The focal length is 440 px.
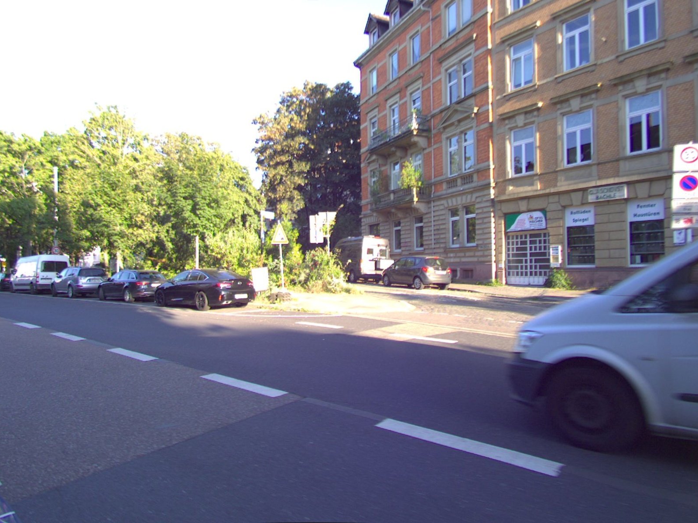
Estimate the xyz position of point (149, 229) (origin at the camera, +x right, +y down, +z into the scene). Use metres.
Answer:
(-15.51, -2.41, 32.84)

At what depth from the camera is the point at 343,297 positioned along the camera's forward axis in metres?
16.0

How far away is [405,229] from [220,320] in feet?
63.0

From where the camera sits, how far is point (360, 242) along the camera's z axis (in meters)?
25.6

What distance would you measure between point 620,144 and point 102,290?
2315 centimetres

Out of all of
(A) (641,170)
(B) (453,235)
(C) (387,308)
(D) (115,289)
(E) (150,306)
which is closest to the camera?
(C) (387,308)

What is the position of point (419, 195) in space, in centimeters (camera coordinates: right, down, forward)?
(406, -369, 2566)

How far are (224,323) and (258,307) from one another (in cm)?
385

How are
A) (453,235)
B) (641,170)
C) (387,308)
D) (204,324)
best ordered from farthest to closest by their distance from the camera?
(453,235), (641,170), (387,308), (204,324)

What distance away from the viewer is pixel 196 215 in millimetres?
18725

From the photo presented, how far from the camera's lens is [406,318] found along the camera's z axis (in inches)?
434

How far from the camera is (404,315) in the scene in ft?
38.4

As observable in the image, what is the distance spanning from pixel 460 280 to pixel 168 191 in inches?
582

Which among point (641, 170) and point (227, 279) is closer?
point (227, 279)

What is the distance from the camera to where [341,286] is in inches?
743

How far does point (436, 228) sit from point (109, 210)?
749 inches

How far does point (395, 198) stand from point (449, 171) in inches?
150

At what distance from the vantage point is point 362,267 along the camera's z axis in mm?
25206

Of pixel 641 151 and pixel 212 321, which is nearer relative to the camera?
pixel 212 321

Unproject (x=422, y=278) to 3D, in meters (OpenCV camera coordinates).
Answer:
(3.39, 0.77, 20.60)

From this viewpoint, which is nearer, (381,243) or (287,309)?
(287,309)

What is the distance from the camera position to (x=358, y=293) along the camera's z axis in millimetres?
16762

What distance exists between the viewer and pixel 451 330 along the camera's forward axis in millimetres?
9108
